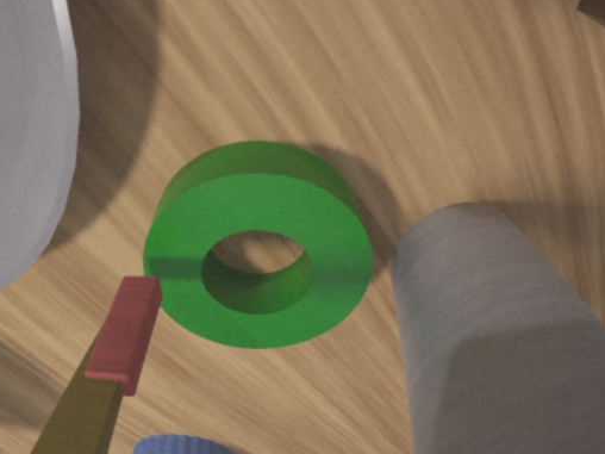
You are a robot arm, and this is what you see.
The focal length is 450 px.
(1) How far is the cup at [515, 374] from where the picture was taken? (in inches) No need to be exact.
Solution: 3 inches
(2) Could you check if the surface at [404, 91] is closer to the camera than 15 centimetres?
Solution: yes
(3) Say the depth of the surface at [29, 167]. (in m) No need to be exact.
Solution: 0.10 metres
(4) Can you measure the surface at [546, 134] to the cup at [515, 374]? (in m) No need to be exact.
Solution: 0.08 metres
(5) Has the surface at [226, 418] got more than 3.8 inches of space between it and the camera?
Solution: yes
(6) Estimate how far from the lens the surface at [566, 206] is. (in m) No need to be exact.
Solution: 0.14 metres
